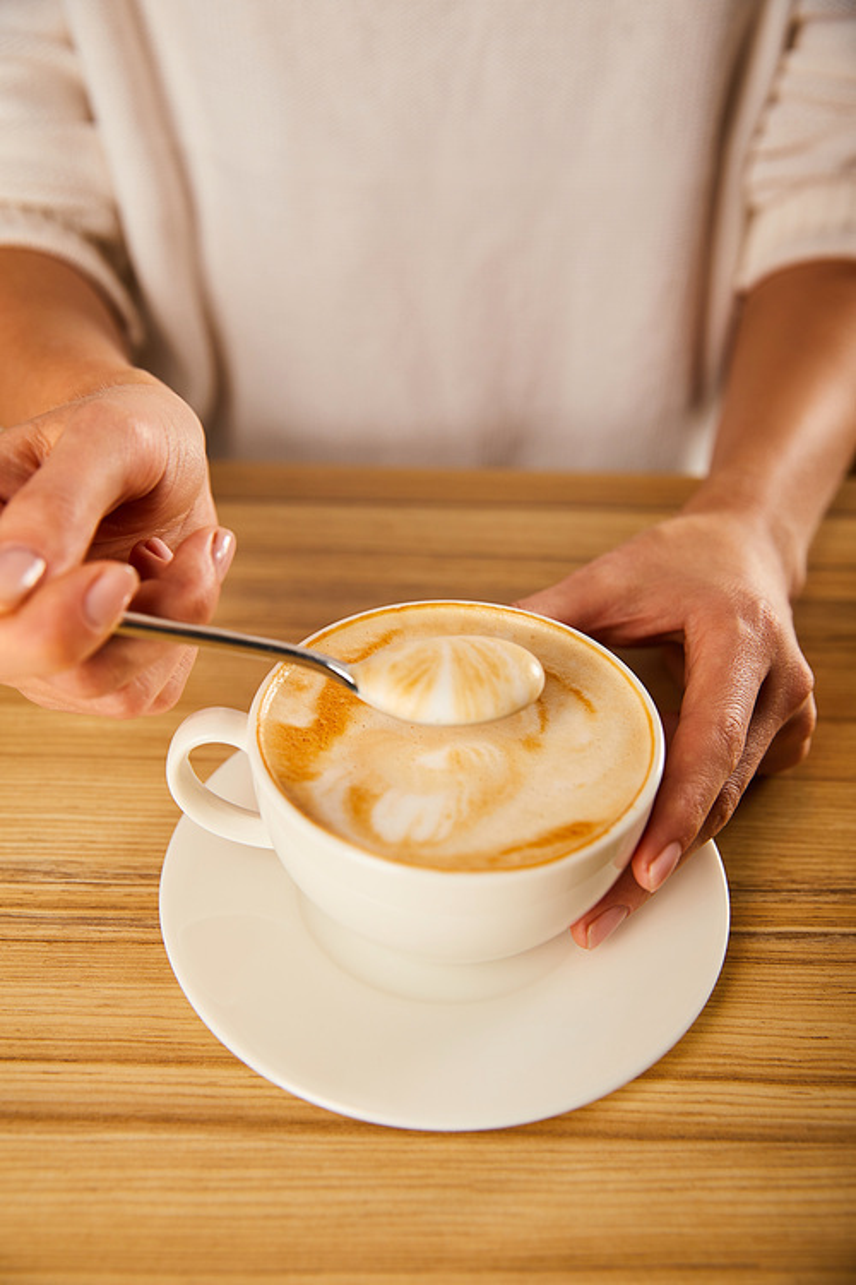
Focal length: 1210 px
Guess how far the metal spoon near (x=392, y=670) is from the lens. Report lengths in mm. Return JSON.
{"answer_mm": 331}
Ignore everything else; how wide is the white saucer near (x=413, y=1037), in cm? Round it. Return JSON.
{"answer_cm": 13}
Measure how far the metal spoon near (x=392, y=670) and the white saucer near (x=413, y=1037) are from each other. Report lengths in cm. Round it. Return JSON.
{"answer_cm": 10}
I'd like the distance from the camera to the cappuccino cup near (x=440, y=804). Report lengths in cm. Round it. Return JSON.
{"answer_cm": 31}
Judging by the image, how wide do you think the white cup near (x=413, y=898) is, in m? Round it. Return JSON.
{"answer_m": 0.10}
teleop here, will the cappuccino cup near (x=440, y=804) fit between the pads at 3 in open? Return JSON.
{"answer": false}
